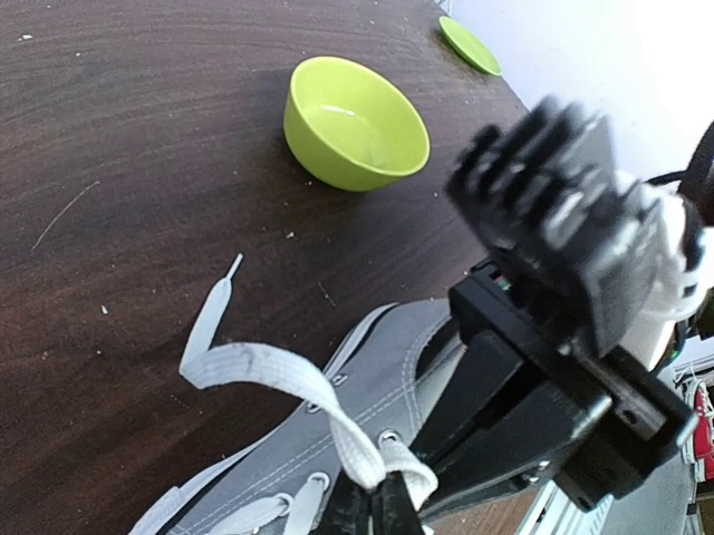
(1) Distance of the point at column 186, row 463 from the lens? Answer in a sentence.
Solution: The point at column 186, row 463 sits about 0.151 m away.
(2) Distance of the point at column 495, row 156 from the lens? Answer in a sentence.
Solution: The point at column 495, row 156 sits about 0.054 m away.
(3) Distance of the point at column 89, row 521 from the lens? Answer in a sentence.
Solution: The point at column 89, row 521 sits about 0.113 m away.
